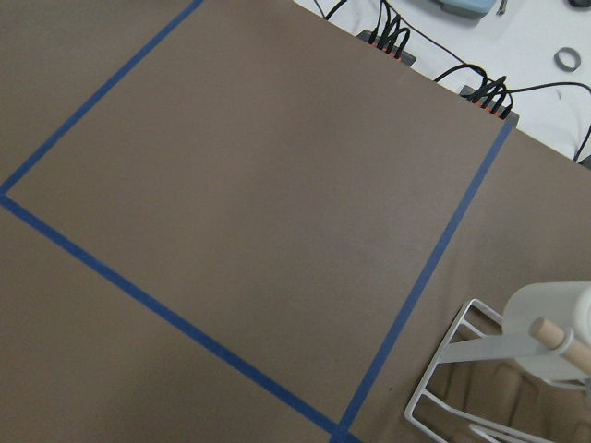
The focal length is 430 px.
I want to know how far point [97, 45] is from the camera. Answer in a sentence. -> Relative to the camera, point [97, 45] sits at a depth of 49 centimeters.
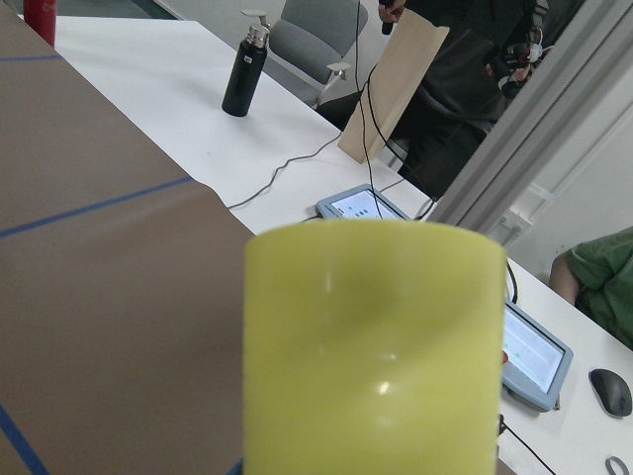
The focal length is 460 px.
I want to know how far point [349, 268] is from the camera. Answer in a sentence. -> Relative to the camera, point [349, 268] sits at a depth of 11 centimeters.
